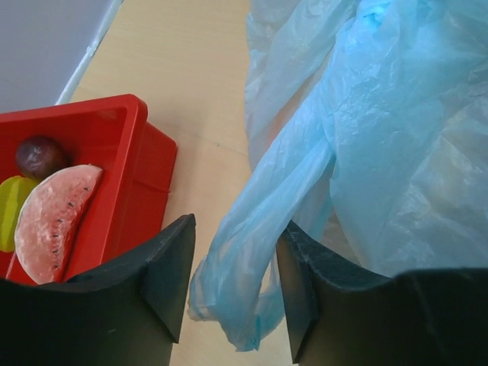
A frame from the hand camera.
An instruction says 'move ___ from the plum to reach the loose handle strip' in the camera's view. Which word would make it wrong, right or left?
A: right
B: left
-> B: left
If the image is turned a quarter turn counterclockwise, does the plum end up higher or lower than the loose handle strip?
A: lower
B: higher
-> A: lower
Moving straight from the camera at a steady speed, which of the loose handle strip or the plum would be reached later?
A: the loose handle strip
B: the plum
-> B: the plum
Which of the loose handle strip or the plum could a straight wire from the camera reach only using the longer length?
A: the loose handle strip
B: the plum
-> B: the plum
